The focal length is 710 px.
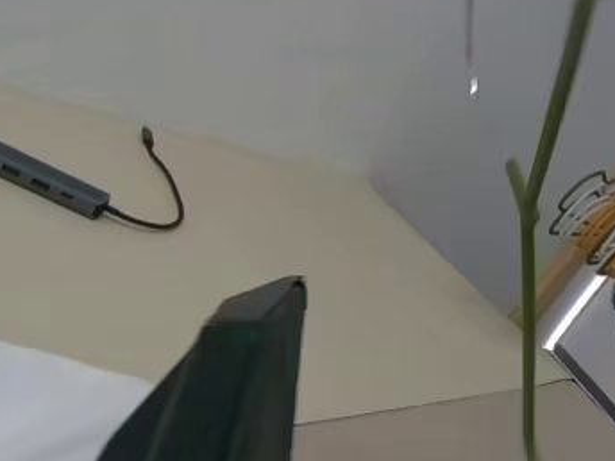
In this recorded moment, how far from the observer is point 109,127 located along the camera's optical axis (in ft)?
2.238

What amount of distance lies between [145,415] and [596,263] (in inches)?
24.84

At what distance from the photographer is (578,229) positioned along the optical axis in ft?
2.127

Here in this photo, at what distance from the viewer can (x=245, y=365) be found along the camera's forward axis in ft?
0.244

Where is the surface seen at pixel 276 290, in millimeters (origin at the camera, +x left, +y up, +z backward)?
(4, -8, -96)

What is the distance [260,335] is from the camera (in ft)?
0.258

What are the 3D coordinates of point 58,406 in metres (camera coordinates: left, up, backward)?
(0.112, -0.080, -0.329)

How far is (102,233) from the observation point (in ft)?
1.675

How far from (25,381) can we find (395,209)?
2.391 ft

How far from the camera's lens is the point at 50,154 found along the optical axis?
0.582 meters

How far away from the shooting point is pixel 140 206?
0.572 metres

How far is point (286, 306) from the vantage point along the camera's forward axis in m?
0.092

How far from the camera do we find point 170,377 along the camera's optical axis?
0.251ft

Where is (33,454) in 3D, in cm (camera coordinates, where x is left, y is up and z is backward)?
(11.2, -9.3, -29.9)

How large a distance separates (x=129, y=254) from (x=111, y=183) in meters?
0.103
